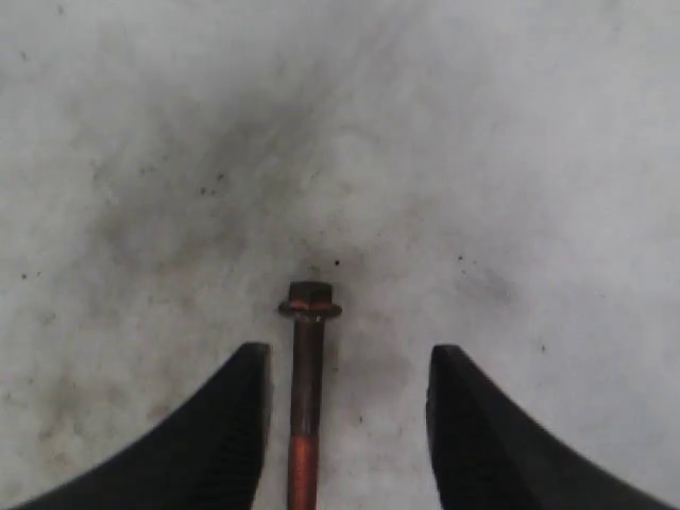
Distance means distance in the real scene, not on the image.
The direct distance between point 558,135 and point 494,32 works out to 48 mm.
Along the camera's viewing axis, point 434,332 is 192 mm out.
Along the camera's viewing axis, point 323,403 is 181 mm out.
